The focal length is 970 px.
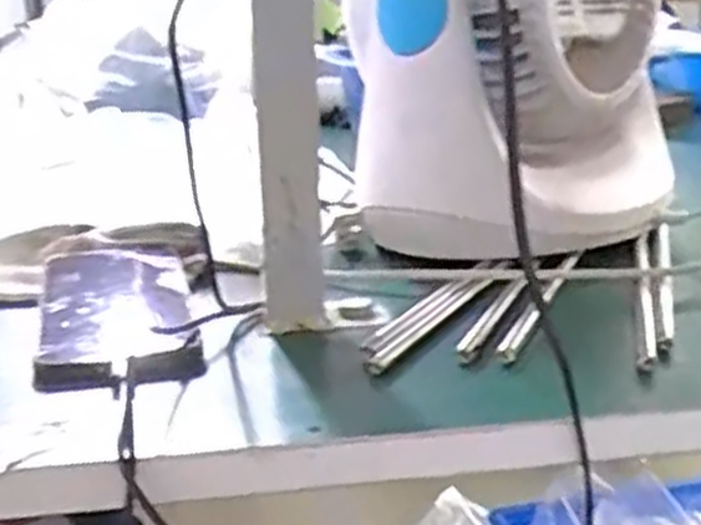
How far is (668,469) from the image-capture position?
3.209 feet

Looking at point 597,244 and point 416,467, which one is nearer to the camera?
point 416,467

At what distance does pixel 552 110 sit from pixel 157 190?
1.973 ft

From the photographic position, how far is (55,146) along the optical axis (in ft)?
3.192

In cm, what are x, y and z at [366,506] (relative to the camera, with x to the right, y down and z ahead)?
(2.3, 34.1, 135.5)

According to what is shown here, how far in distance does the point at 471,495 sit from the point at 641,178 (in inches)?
33.02

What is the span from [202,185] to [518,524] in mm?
468

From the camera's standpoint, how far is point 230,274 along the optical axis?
1.846 ft

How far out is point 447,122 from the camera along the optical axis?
1.798ft

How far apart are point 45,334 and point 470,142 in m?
0.251

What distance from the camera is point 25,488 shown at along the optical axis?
346mm

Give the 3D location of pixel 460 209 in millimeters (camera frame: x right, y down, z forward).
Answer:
(63, -30, 558)

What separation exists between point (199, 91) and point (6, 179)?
0.268 metres

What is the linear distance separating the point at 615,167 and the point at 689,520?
0.428m

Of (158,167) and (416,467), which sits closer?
(416,467)

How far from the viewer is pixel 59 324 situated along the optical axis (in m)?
0.466

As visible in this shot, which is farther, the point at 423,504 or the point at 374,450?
the point at 423,504

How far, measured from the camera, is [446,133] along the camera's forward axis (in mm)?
550

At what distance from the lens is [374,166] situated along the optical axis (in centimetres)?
58.8

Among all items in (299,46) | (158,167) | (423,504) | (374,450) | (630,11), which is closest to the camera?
(374,450)

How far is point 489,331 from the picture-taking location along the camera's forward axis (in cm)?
47.5

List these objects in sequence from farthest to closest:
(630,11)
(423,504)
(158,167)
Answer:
(423,504) → (158,167) → (630,11)

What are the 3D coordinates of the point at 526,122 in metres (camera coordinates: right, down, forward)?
(0.102, -0.081, 0.565)
